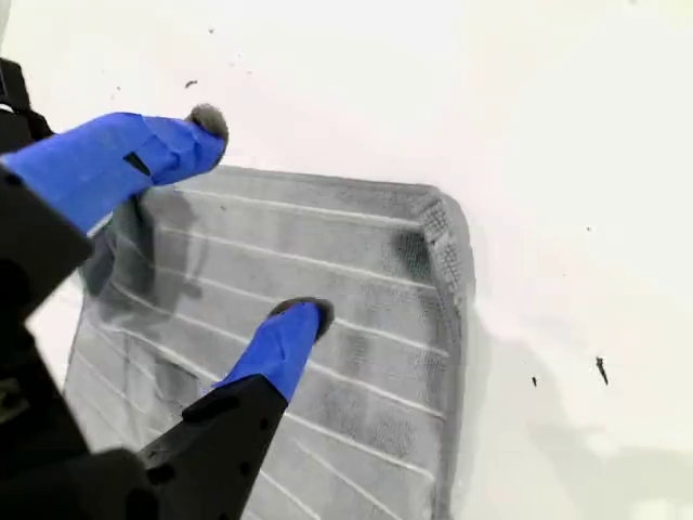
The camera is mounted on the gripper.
Find the distance between the spot at pixel (646, 420) and the camera. In inches, please. Leave out the unit.
=> 5.9
Estimate the depth separation of the spot at pixel (334, 444) relative to the spot at pixel (506, 232). In inches, please. Leave out the unit.
=> 1.9
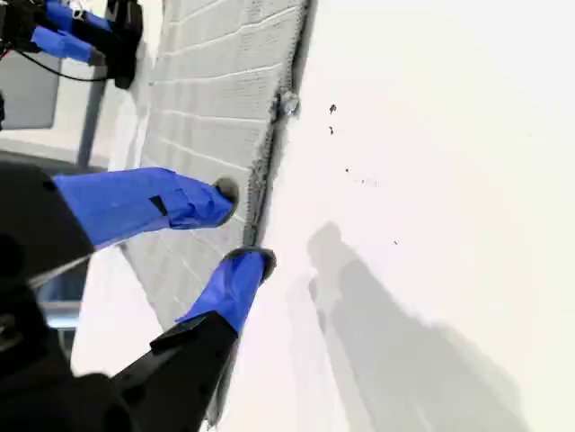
Find the distance between the spot at pixel (253, 265) and the camera. In inches, please. Leave out the unit.
=> 5.1
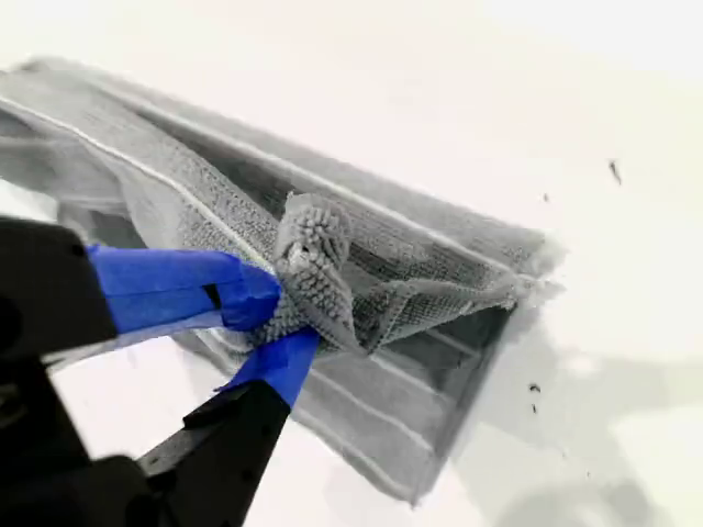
Find the distance between the spot at pixel (258, 156) and the camera. In inches, please. Leave out the unit.
=> 9.2
